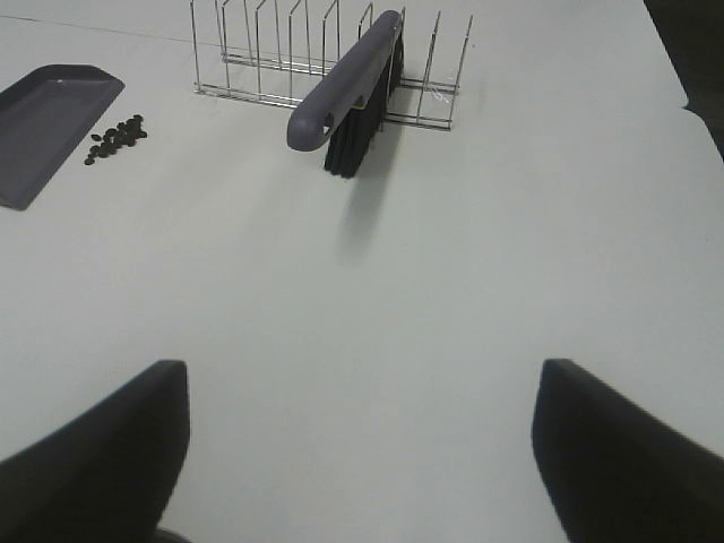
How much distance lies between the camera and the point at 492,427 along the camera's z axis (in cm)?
39.1

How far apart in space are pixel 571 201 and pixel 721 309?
157mm

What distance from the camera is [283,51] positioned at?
2.419ft

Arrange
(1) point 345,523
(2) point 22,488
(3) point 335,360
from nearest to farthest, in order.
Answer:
(2) point 22,488, (1) point 345,523, (3) point 335,360

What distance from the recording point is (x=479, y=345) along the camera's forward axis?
1.428 feet

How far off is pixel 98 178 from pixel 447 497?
16.62 inches

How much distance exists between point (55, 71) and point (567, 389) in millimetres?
709

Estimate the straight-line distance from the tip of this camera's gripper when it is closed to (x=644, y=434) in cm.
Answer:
5.4

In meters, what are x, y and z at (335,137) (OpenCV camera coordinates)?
(-0.026, -0.113, 0.556)

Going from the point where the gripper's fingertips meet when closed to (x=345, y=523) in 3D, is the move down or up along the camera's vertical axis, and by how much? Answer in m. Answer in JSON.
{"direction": "down", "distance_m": 0.133}

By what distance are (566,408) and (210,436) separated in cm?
31.7

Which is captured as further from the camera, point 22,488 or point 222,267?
point 222,267

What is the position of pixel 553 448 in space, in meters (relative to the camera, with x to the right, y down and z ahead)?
(0.037, 0.039, 0.112)

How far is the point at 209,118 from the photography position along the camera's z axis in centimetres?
62.5

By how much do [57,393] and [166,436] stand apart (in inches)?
13.27

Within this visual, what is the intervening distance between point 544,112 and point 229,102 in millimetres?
366

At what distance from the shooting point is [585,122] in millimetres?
655

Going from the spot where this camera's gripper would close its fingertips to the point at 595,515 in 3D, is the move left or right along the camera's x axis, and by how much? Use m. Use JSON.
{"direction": "right", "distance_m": 0.039}

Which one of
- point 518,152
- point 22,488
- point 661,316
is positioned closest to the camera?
point 22,488

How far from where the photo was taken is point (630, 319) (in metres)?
0.46

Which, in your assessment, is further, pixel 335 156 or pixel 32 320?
pixel 335 156

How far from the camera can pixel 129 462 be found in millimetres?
92

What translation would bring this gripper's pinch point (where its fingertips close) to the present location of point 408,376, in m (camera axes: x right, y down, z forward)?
(0.034, 0.060, 0.294)

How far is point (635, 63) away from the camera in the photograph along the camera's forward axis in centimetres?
75.4

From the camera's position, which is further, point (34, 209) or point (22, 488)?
point (34, 209)

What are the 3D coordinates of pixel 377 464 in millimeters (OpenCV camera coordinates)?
(10, 138, 369)

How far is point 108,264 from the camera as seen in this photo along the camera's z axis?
0.47 m
